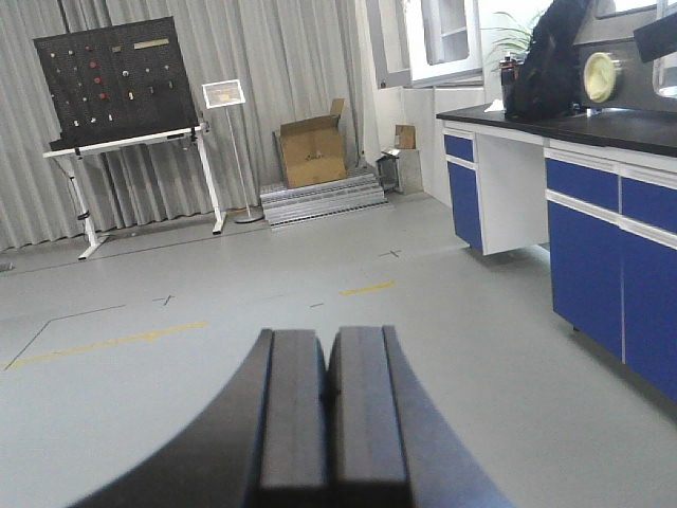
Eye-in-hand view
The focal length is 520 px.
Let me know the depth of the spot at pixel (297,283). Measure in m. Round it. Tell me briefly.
Looks like 2.8 m.

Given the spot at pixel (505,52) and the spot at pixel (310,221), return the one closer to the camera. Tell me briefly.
The spot at pixel (505,52), I think.

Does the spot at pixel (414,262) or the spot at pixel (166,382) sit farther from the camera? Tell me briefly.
Farther: the spot at pixel (414,262)

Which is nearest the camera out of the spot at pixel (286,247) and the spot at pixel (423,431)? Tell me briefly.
That would be the spot at pixel (423,431).

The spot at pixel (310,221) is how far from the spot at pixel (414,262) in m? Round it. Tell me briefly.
Straight line: 1.3 m.

